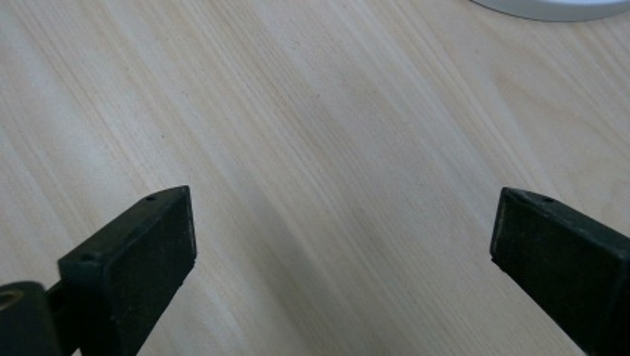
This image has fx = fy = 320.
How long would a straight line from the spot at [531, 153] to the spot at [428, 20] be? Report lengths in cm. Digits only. 8.1
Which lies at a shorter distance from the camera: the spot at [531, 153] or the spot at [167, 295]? spot at [167, 295]
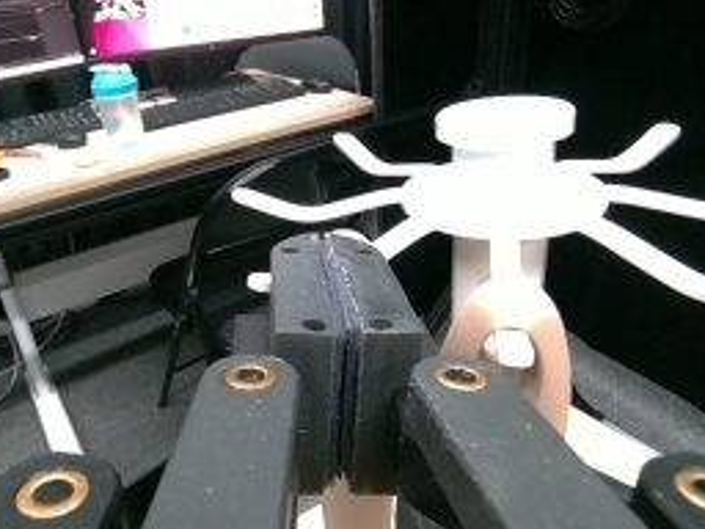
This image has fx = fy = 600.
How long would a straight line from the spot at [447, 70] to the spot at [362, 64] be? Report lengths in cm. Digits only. 51.1
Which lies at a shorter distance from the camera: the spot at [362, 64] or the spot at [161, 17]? spot at [161, 17]
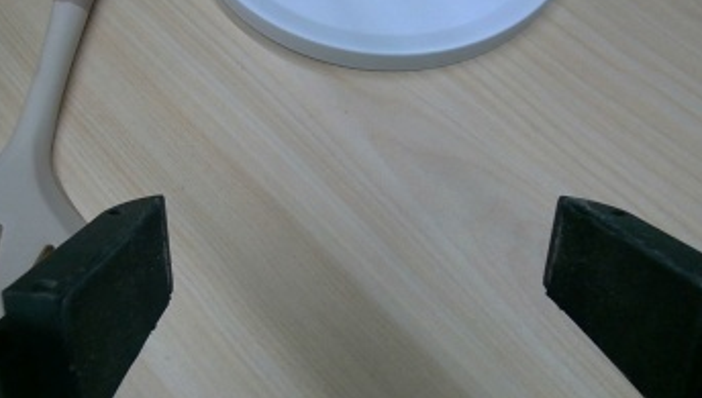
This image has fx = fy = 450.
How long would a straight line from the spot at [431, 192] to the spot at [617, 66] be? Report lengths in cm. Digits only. 11.8
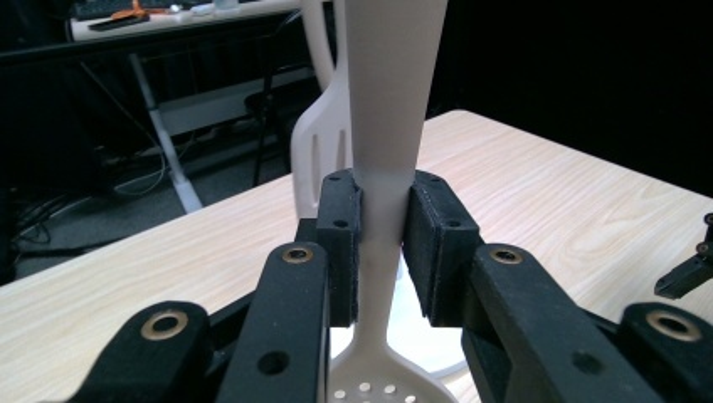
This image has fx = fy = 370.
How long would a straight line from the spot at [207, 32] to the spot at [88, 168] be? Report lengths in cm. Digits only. 83.6
